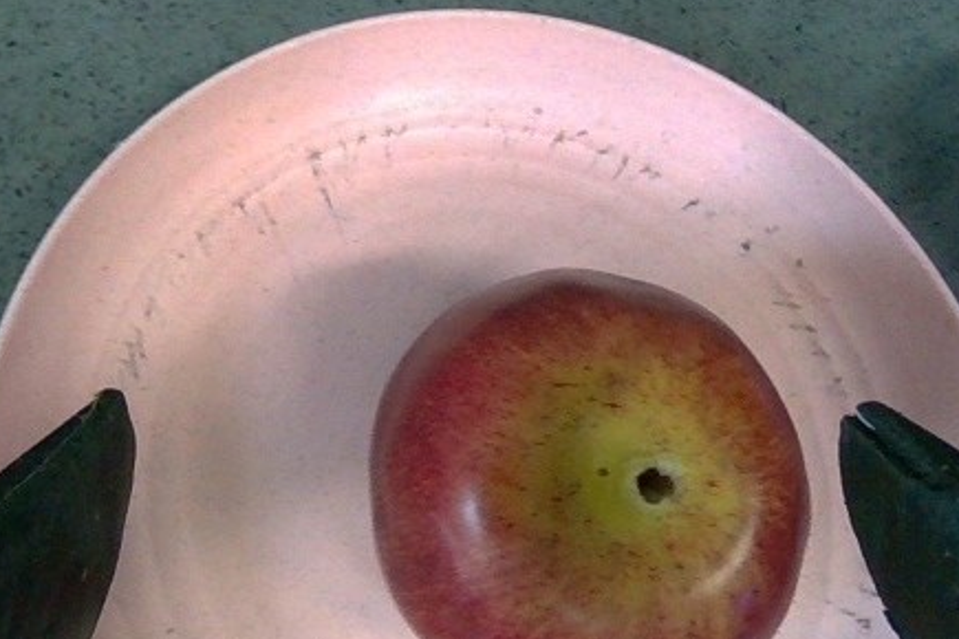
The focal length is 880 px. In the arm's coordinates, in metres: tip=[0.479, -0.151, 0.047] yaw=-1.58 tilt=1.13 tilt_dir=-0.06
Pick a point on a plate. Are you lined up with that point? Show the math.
Plate: at (270, 254)
Going straight down, the gripper lands at: (414, 545)
Error right in the picture ≈ -0.030 m
Error up in the picture ≈ 0.084 m
Picture right, in the arm's axes = (cos(yaw), sin(yaw)) = (cos(-1.58), sin(-1.58)) = (-0.009, -1.000)
Picture up, in the arm's axes = (-sin(yaw), cos(yaw)) = (1.000, -0.009)
Move = error right * picture right + error up * picture up = -0.030 * (-0.009, -1.000) + 0.084 * (1.000, -0.009) = (0.084, 0.029) m
New position = tip + move = (0.479, -0.151) + (0.084, 0.029) = (0.563, -0.122) m
Length of the move = sqrt(0.084^2 + 0.029^2) = 0.089 m
Lined up (within 0.02 m)? 0.089 >= 0.02, so no
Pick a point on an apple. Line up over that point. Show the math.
Apple: at (585, 490)
Going straight down, the gripper lands at: (414, 545)
Error right in the picture ≈ 0.024 m
Error up in the picture ≈ 0.005 m
Picture right, in the arm's axes = (cos(yaw), sin(yaw)) = (cos(-1.58), sin(-1.58)) = (-0.009, -1.000)
Picture up, in the arm's axes = (-sin(yaw), cos(yaw)) = (1.000, -0.009)
Move = error right * picture right + error up * picture up = 0.024 * (-0.009, -1.000) + 0.005 * (1.000, -0.009) = (0.005, -0.024) m
New position = tip + move = (0.479, -0.151) + (0.005, -0.024) = (0.484, -0.175) m
Length of the move = sqrt(0.005^2 + (-0.024)^2) = 0.025 m
Already lined up (within 0.02 m)? 0.025 >= 0.02, so no
